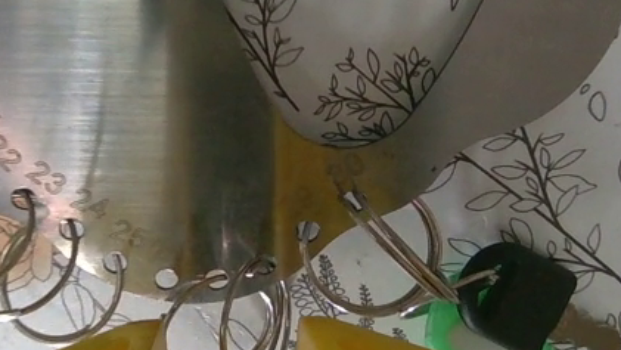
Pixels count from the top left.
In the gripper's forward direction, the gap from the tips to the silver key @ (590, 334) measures 14 millimetres.
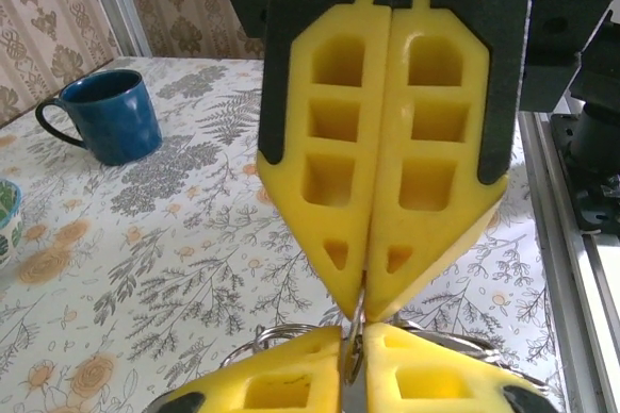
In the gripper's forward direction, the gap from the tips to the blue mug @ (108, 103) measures 366 millimetres.
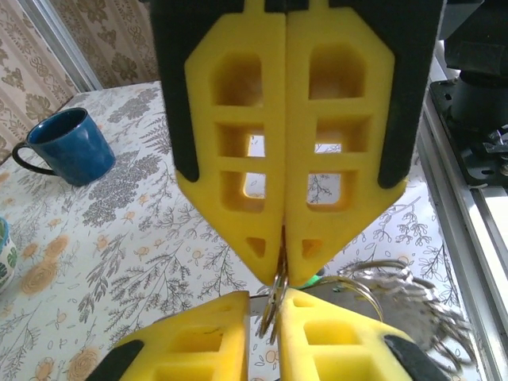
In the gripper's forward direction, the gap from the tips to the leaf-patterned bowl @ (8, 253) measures 202 millimetres.
